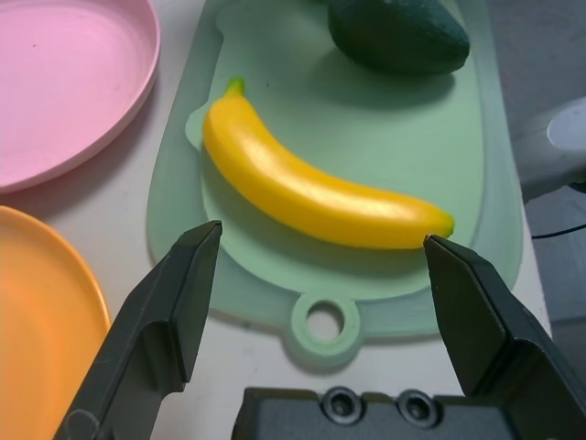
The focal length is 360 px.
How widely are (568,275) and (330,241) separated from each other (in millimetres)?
863

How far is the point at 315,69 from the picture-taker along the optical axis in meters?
0.256

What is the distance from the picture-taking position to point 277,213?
0.192 m

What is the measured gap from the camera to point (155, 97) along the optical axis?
0.247m

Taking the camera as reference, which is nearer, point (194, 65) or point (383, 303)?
point (383, 303)

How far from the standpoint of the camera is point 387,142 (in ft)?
0.759

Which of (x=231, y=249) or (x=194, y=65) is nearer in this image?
(x=231, y=249)

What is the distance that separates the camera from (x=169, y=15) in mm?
281

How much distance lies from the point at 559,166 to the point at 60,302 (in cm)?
51.8

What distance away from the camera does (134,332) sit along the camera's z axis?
7.5 cm

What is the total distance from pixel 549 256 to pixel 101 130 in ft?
3.094

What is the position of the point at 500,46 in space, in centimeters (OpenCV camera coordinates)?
(65.2, -55.1, 111.9)

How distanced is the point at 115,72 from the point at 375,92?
18.0 cm

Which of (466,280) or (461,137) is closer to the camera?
(466,280)

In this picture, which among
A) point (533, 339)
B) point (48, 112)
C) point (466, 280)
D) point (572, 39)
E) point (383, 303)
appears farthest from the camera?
point (572, 39)

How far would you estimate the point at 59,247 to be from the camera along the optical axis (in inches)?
7.35

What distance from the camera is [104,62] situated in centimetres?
25.3

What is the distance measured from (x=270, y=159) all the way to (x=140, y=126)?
0.103 metres

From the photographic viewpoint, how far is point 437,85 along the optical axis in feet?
0.813

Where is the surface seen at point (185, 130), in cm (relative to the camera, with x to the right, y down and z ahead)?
(-6.9, -6.0, 23.5)

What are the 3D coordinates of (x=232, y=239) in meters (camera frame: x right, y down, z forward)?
(-0.033, 0.009, 0.204)

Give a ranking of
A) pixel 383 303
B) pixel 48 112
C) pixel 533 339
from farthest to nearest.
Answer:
1. pixel 48 112
2. pixel 383 303
3. pixel 533 339

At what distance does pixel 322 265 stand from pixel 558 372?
5.26 inches
